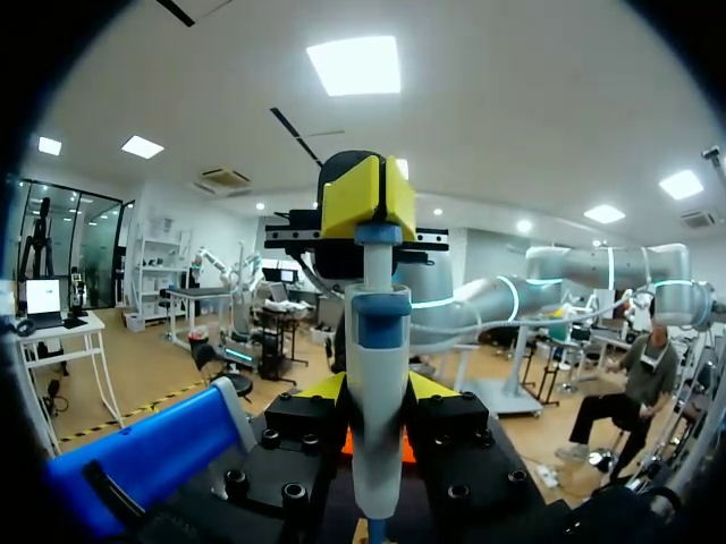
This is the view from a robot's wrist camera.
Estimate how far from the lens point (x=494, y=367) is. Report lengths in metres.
The depth is 3.233 m.
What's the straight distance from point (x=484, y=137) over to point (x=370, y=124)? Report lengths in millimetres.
Roughly 1143 mm in a straight line.
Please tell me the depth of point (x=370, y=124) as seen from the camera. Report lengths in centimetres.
Estimated at 197.0 cm.
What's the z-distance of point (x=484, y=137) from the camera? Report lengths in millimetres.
Its depth is about 1890 mm.
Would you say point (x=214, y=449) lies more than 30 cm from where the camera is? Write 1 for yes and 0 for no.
0
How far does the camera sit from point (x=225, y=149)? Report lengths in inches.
88.8 in from the camera.
